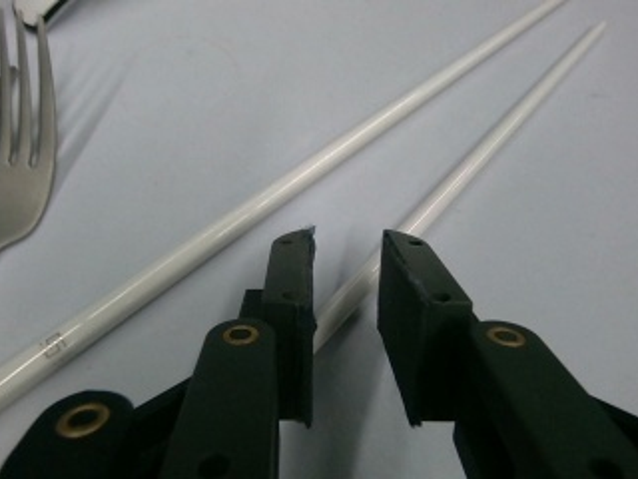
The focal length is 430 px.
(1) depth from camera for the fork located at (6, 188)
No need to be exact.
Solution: 12 centimeters
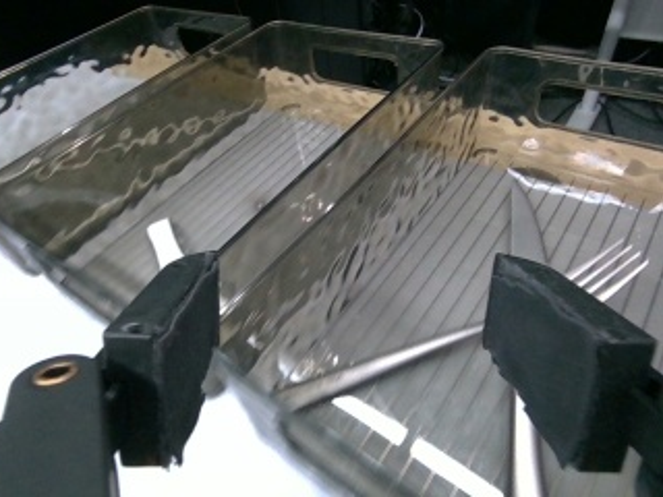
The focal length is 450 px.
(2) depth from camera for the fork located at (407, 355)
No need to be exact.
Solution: 23 centimeters
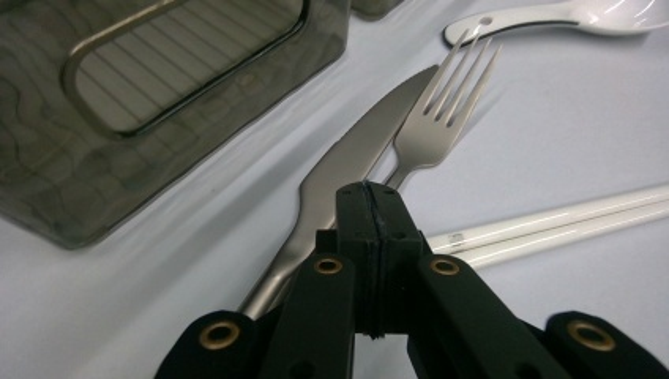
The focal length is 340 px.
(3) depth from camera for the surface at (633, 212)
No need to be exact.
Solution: 14 centimeters
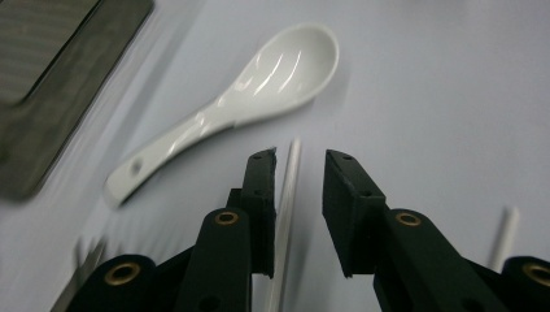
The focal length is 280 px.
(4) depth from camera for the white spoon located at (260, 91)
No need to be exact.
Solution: 15 centimeters
